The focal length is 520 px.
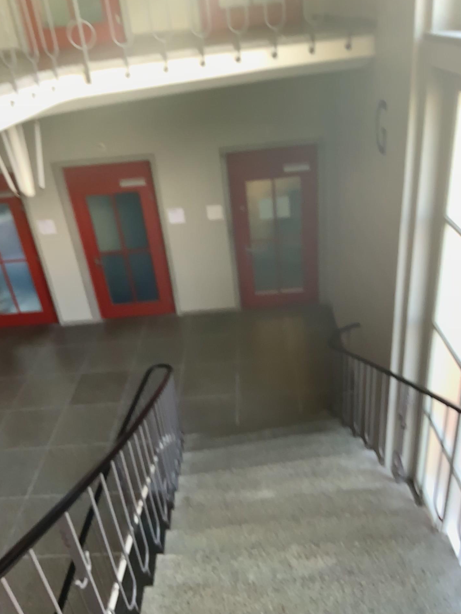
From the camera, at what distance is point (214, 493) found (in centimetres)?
381

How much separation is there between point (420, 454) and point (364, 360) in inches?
69.5

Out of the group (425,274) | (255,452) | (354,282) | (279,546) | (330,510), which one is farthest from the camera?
(354,282)

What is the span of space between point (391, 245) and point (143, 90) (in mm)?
2253

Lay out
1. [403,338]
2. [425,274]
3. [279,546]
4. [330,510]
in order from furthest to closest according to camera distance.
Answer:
[403,338] > [425,274] > [330,510] > [279,546]

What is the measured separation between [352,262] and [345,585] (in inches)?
122

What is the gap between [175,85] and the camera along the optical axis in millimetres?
4021

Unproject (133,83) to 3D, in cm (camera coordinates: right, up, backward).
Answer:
(-71, 165, -385)

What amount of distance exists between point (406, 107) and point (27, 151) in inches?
129

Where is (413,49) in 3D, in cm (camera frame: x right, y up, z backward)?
(115, 162, -329)

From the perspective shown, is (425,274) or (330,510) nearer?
(330,510)

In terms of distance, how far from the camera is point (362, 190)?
15.0 feet

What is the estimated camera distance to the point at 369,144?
4225 millimetres

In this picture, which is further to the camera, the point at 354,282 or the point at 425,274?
the point at 354,282

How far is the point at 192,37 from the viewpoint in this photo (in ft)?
12.9

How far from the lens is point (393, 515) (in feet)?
10.6

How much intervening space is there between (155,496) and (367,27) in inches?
150

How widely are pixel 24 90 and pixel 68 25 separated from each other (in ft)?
1.75

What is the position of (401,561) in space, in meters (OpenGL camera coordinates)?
(0.88, -1.31, -2.69)

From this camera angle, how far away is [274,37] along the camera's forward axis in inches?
159

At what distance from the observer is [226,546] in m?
3.02

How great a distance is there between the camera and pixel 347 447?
4.54 metres
